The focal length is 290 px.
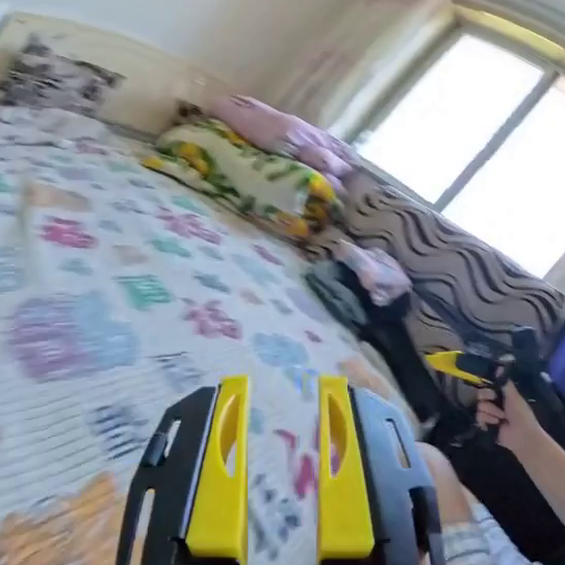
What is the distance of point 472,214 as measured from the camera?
4.575 feet

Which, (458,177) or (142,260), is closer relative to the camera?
(142,260)

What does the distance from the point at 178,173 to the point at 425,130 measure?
1.393 m

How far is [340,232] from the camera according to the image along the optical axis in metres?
1.304

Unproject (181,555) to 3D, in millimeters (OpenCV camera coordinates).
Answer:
(-24, 59, 44)

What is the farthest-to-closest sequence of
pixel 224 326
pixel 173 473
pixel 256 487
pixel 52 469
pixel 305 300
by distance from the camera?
pixel 305 300
pixel 224 326
pixel 256 487
pixel 52 469
pixel 173 473

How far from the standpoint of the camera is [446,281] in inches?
39.60

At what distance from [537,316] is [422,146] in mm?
1202

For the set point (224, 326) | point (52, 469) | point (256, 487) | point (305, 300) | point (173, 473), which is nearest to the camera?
point (173, 473)

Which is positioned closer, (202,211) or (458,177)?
(202,211)

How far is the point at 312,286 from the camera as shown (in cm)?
100.2

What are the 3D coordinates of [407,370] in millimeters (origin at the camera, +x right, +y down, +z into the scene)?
(404, 266, 858)

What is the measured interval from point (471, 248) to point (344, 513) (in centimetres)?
119.8

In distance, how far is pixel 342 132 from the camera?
173.6 centimetres

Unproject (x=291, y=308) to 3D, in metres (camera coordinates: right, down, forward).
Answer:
(0.024, 0.066, 0.756)

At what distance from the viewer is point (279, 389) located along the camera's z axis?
45.8 centimetres

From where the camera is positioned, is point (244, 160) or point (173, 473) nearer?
point (173, 473)

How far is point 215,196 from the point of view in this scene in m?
1.250

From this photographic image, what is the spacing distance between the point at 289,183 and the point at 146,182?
52.7cm

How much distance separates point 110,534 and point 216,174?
4.219ft

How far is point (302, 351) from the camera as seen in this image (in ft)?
1.977

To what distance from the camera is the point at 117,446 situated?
0.241m

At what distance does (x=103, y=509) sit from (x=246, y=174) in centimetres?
121.6
